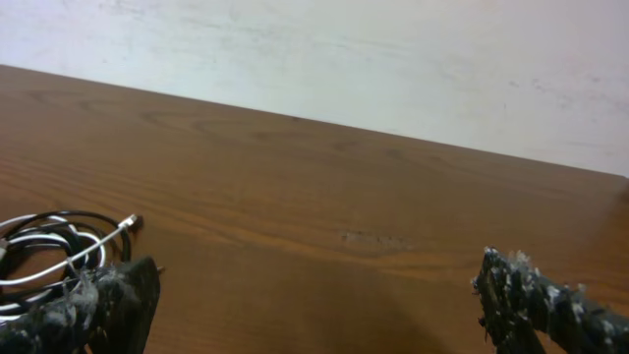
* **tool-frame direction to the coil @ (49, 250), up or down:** down
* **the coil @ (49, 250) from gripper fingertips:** 12.0 inches
